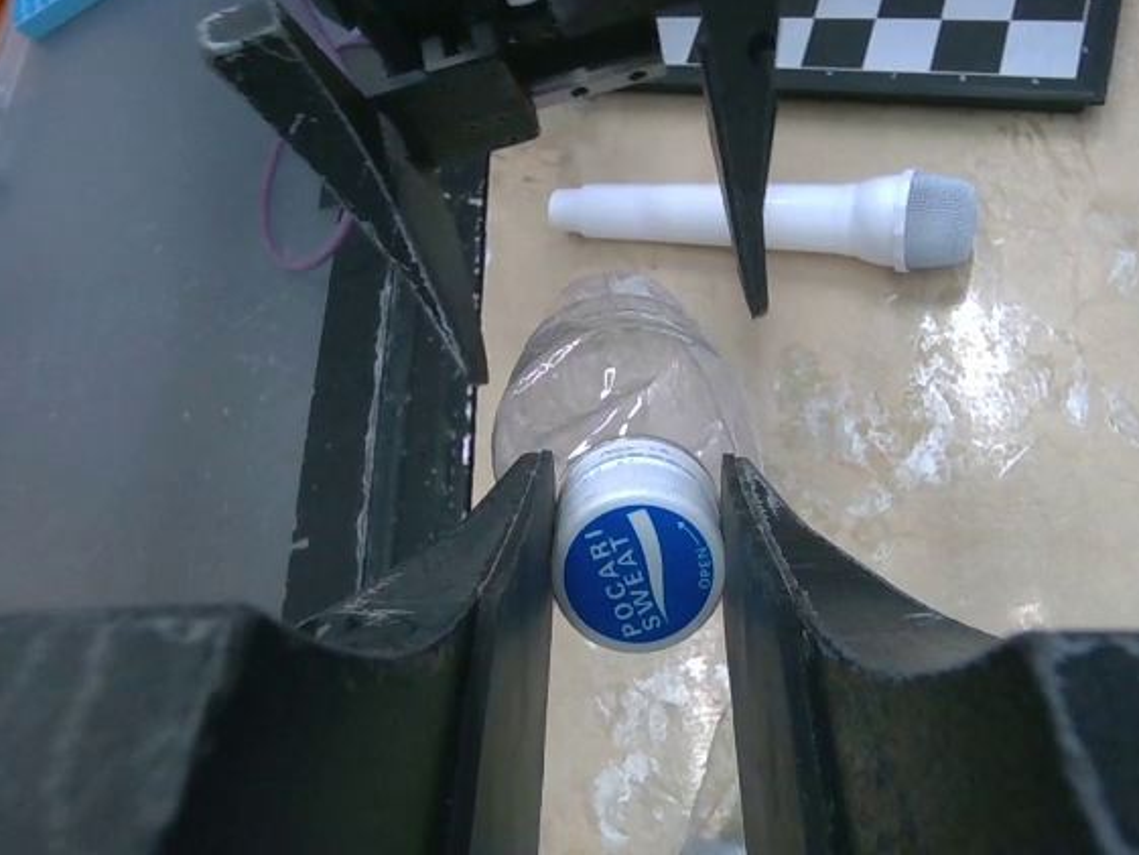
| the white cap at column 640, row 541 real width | 2.7 centimetres |
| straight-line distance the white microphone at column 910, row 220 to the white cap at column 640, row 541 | 29.0 centimetres |
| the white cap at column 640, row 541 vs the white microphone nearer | The white cap |
